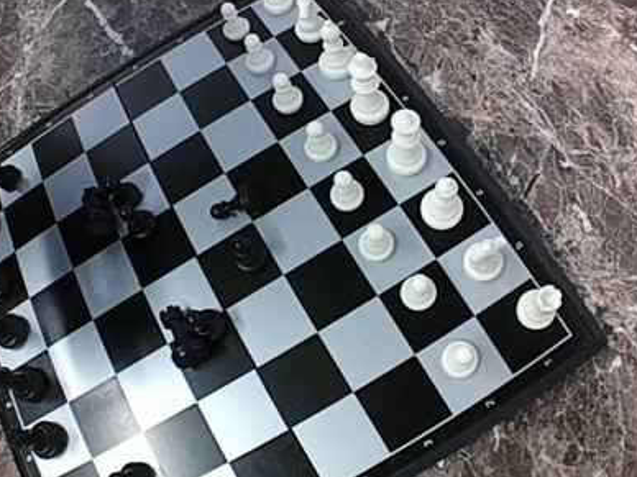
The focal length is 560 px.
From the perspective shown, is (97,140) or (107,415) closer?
(107,415)

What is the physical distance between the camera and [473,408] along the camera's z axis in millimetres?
230

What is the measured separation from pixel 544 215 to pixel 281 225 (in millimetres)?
132

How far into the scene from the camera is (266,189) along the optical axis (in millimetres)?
277

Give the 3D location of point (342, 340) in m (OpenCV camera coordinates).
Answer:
(0.011, 0.045, 0.248)

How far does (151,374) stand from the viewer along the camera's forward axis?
255mm

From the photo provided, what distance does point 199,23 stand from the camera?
0.324 meters

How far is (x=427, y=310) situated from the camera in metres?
0.247

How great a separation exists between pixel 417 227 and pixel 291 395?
96 mm

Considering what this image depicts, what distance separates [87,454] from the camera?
9.69 inches

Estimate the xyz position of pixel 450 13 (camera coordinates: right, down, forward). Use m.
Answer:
(0.081, -0.136, 0.316)

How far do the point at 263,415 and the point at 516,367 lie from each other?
0.373 ft

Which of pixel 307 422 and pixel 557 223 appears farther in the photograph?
pixel 557 223

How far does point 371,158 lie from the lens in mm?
274

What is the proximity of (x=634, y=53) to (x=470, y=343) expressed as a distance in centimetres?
20.7

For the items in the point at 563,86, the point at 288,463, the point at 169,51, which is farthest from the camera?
the point at 169,51

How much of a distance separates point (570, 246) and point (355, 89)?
135 millimetres

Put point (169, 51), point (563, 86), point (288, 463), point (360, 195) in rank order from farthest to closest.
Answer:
point (169, 51), point (563, 86), point (360, 195), point (288, 463)

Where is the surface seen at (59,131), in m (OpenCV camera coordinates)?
(-0.156, -0.064, 0.312)

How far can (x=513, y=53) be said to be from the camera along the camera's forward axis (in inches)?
11.87

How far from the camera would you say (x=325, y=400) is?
9.48 inches

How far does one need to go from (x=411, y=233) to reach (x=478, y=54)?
0.404 ft

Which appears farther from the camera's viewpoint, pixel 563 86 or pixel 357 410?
pixel 563 86
